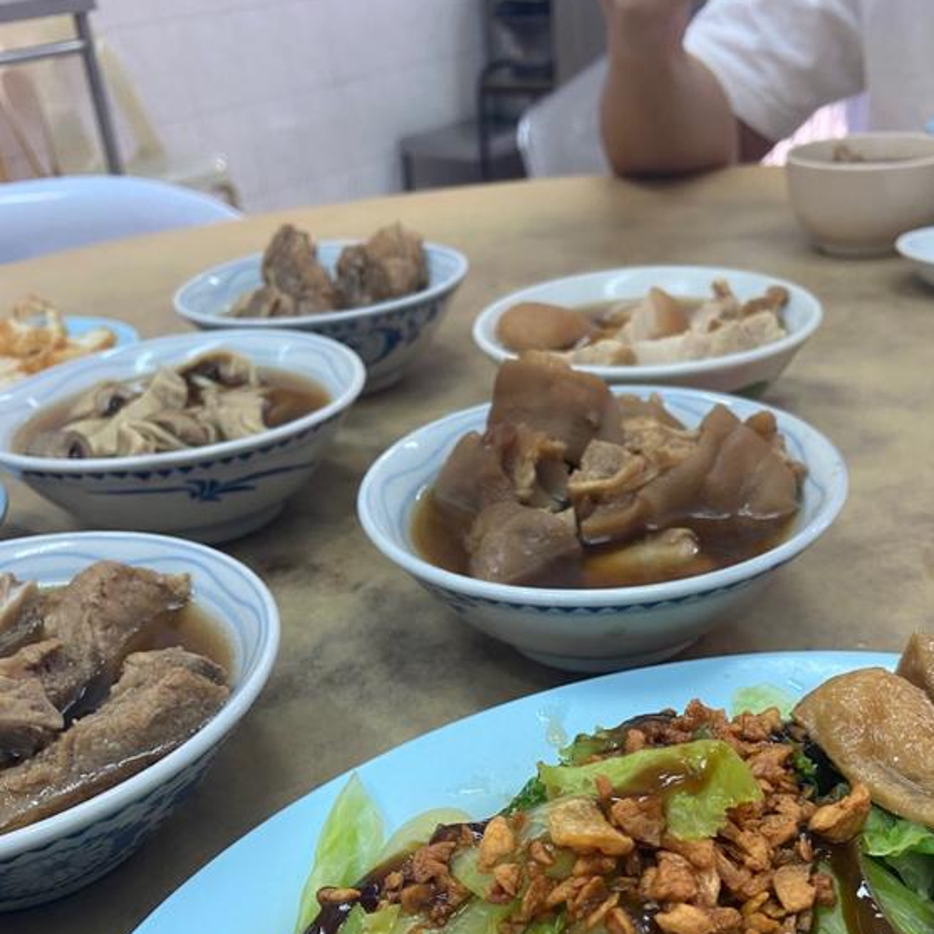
The spot at pixel (854, 887) and the bowl of braised meat near (599, 510) are 19 cm apart.
The blue and white ceramic bowl near (592, 611) and the spot at pixel (71, 783) are 16 cm apart.
The spot at pixel (321, 669) and the spot at pixel (98, 612) are 9 cm apart.
Of the bowl of braised meat near (599, 510) and the spot at pixel (71, 783), the lower depth value goes to the spot at pixel (71, 783).
The distance between the lens and the blue and white ceramic bowl near (592, 611) is 48 cm.
Looking through the camera, the spot at pixel (854, 887) is about 38 cm away.
